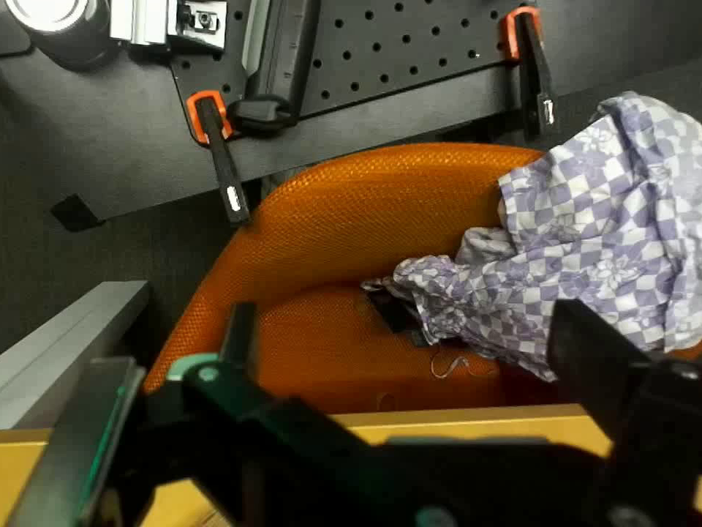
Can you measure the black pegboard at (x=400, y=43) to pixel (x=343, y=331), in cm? Just about 47.1 cm.
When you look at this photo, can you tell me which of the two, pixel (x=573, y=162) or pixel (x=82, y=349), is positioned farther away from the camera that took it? Pixel (x=82, y=349) sits farther back.
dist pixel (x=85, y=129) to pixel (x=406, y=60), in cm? Around 28.5 cm, point to point.
